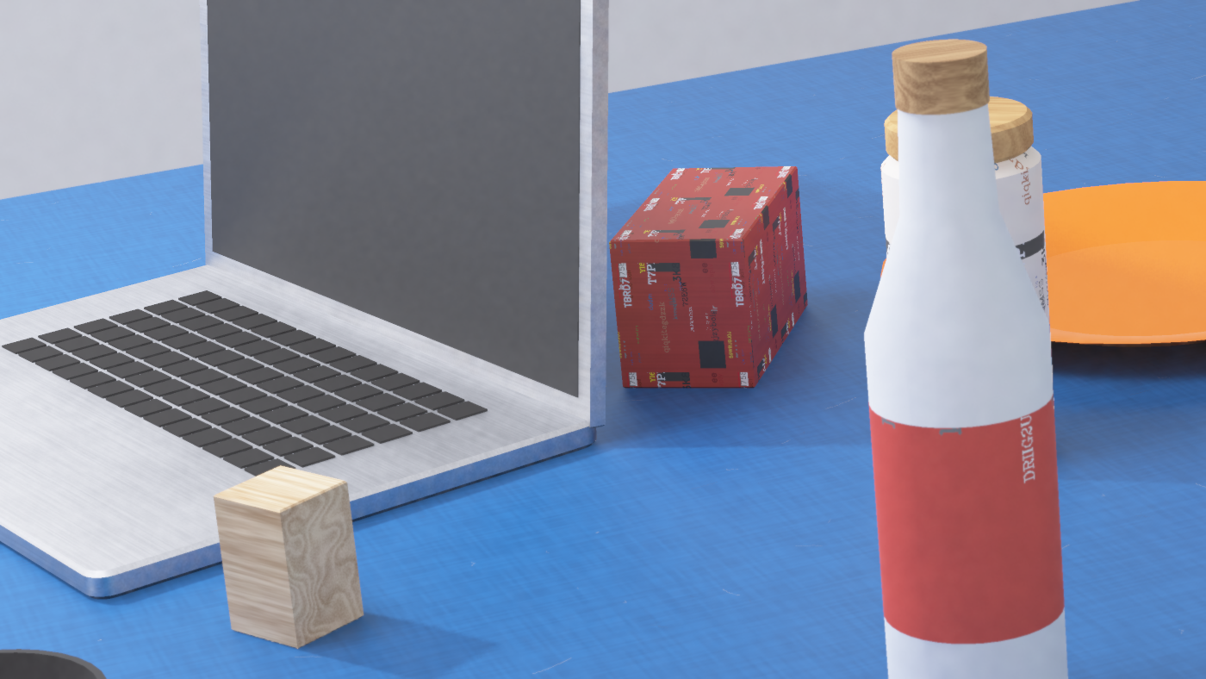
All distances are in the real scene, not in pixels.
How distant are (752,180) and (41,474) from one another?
357 mm

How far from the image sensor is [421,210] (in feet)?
4.88

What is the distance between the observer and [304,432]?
1.42 metres

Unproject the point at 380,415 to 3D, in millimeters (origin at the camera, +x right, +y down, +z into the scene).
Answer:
(-97, 33, 1427)

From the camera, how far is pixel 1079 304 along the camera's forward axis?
59.45 inches

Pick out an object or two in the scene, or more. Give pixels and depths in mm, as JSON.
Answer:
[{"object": "laptop", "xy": [333, 286], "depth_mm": 1567}, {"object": "bottle", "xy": [961, 401], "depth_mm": 1043}]

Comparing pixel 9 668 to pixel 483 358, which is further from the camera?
pixel 483 358

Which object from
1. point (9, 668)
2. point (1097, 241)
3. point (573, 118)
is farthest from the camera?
point (1097, 241)

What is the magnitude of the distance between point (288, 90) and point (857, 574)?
0.47 m

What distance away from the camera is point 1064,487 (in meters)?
1.30

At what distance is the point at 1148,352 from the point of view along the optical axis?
1.45 metres

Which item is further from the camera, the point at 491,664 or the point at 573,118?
the point at 573,118

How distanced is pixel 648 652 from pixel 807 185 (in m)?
0.61

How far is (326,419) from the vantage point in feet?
4.69

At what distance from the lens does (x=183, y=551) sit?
4.255 ft

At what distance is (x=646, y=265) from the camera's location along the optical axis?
1447 mm

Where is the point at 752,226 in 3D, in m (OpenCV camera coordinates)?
(0.066, -0.050, 1.450)

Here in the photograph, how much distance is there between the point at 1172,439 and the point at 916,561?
308 mm
